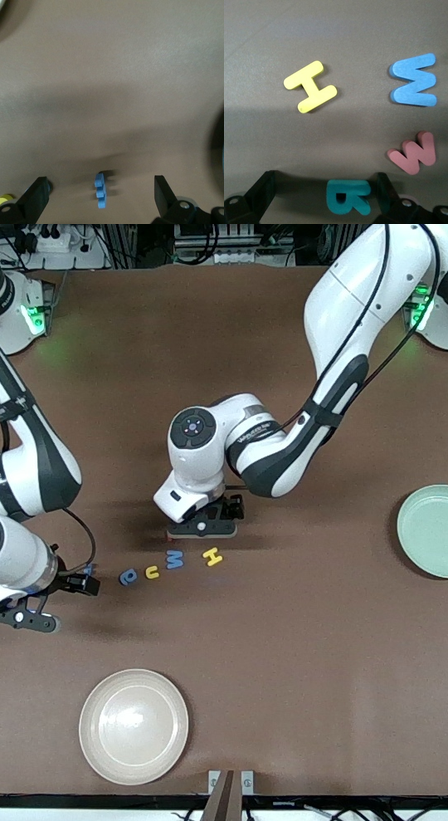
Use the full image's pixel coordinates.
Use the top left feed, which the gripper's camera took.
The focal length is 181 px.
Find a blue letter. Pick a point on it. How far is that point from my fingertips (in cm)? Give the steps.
Where the fingertips would meet: pixel (101, 178), depth: about 16.4 cm
Blue letter: pixel (100, 189), depth: about 20.8 cm
Forward = object depth - fingertip depth = 20.8 - 16.4 = 4.4 cm
Right of the fingertips: about -0.4 cm
Down from the fingertips: about 2.9 cm
Straight-line distance = sqrt(forward^2 + right^2 + down^2) = sqrt(4.4^2 + (-0.4)^2 + 2.9^2) = 5.3 cm
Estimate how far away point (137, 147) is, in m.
0.219
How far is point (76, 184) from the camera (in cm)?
22.8
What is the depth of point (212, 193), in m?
0.230
